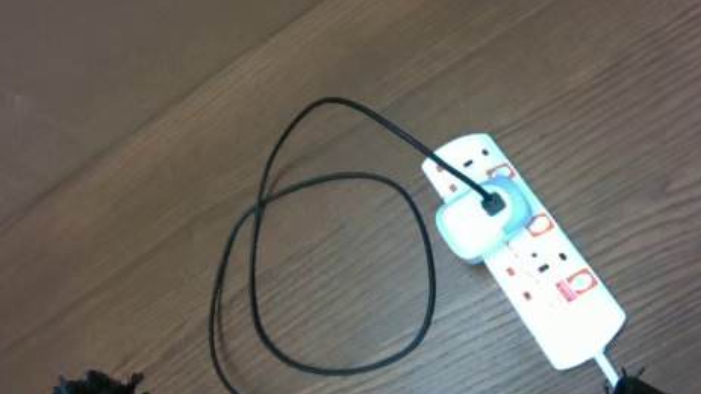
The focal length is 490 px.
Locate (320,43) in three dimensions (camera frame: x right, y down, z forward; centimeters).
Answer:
(-3.3, -17.1, 55.9)

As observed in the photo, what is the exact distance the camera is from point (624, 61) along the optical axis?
1.401ft

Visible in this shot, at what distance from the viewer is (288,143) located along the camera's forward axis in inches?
20.82

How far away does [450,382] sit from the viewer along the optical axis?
0.391 meters

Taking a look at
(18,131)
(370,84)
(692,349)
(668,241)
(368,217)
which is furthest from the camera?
(18,131)

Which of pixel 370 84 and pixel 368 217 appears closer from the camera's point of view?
pixel 368 217

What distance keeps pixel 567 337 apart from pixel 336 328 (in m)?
0.195

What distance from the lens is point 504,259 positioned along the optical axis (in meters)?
0.382

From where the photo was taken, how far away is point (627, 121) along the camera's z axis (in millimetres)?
409

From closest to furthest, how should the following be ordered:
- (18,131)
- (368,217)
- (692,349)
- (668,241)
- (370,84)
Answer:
(692,349) → (668,241) → (368,217) → (370,84) → (18,131)

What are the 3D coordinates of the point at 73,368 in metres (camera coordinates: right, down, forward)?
(-0.299, 0.186, 0.532)

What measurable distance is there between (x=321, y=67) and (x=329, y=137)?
0.287 ft

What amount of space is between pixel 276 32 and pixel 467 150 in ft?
0.949

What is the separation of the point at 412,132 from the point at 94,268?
1.283 ft

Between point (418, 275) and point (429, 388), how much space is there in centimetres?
9.6

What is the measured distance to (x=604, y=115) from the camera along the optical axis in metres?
0.418

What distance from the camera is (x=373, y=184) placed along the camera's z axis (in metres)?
0.477

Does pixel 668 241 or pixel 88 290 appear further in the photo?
pixel 88 290

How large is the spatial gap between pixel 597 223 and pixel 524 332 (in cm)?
10.7

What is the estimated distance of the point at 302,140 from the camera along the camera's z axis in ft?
1.721

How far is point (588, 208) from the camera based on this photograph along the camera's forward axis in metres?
0.397

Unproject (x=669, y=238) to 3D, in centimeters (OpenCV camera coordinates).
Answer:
(24.8, 3.2, 36.8)

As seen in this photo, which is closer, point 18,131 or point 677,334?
point 677,334
